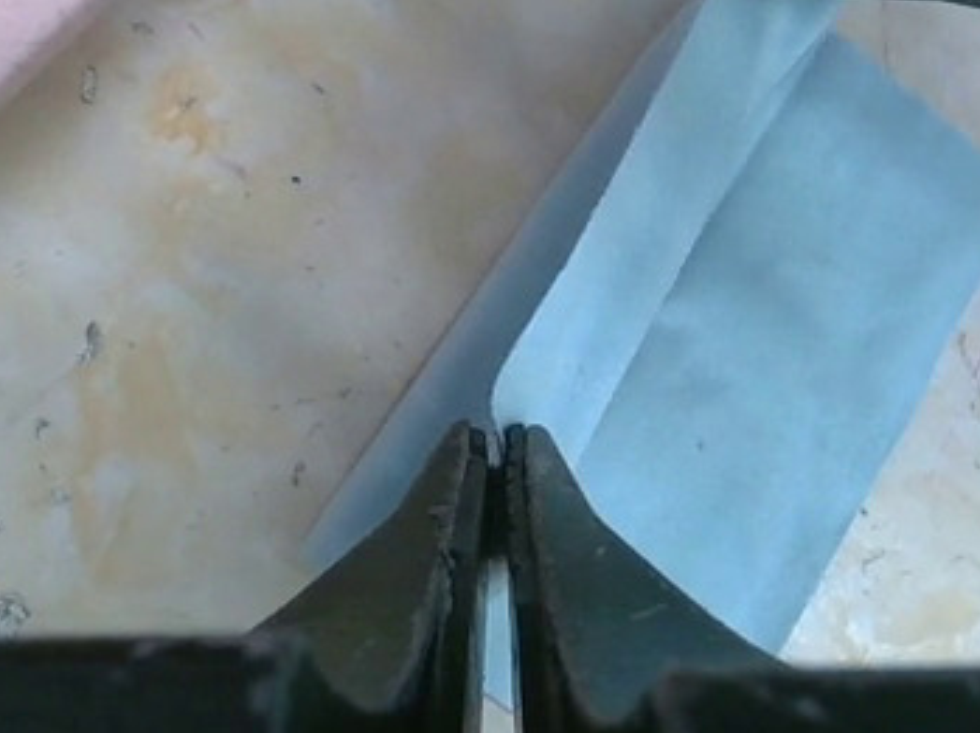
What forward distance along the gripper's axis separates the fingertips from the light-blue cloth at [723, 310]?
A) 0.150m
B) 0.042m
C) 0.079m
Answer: B
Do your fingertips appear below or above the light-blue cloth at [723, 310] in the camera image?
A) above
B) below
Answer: B
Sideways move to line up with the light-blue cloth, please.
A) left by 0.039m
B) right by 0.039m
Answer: B
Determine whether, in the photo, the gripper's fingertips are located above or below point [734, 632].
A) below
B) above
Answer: B
